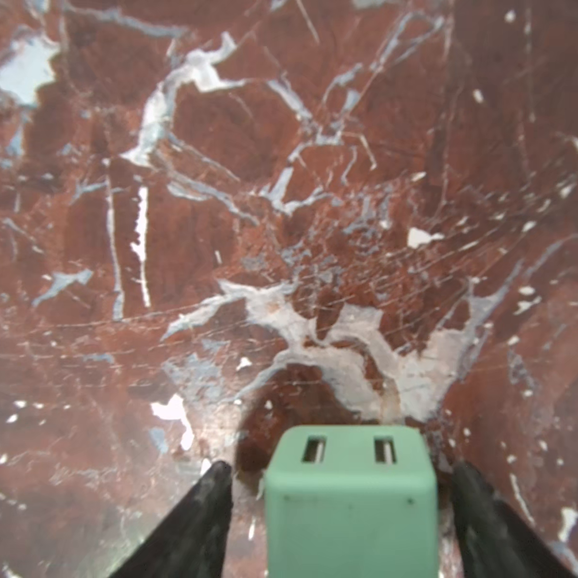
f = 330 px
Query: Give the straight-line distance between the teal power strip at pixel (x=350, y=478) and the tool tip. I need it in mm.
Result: 24 millimetres
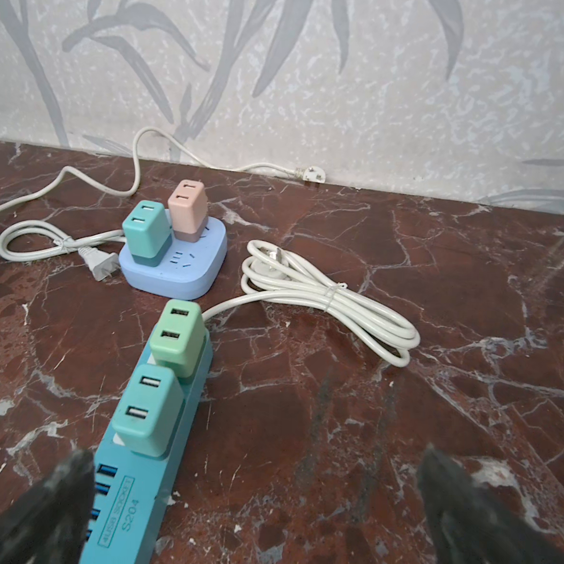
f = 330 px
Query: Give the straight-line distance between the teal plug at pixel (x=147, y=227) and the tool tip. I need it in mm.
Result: 237 millimetres
